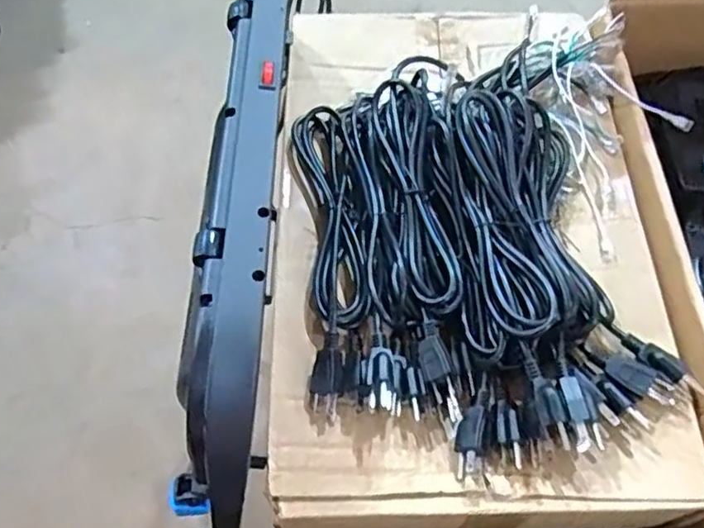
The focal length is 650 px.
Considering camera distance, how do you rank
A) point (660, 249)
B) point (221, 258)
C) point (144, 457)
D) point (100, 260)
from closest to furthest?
point (221, 258)
point (660, 249)
point (144, 457)
point (100, 260)

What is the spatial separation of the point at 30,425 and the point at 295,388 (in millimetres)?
1215

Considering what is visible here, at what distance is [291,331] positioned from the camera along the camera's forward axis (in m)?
0.553

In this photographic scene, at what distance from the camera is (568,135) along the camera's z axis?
2.101 feet

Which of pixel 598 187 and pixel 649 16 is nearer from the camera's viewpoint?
pixel 598 187

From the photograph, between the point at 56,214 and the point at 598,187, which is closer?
the point at 598,187

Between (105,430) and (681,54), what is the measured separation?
1.341 meters

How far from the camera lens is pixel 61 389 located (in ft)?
5.061

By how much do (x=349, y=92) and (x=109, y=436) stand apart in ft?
3.660

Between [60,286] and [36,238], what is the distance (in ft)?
0.510

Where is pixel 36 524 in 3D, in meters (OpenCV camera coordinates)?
(-0.672, 0.554, 1.361)

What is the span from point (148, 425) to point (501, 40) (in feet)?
3.798

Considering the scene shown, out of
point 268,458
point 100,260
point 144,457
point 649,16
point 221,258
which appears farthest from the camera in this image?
point 100,260

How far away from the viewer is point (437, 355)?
1.680 ft

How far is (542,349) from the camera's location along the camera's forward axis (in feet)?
1.726

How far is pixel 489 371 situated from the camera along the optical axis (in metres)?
0.521

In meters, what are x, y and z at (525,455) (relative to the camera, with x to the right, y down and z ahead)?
(0.134, 0.149, 0.505)

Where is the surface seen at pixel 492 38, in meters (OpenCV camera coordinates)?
(0.153, -0.247, 0.711)

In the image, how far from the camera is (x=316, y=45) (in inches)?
27.82

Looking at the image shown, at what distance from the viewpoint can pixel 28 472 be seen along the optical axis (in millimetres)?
1419

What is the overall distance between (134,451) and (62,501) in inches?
6.99

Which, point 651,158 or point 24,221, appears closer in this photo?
point 651,158

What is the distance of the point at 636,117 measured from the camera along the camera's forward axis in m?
0.627
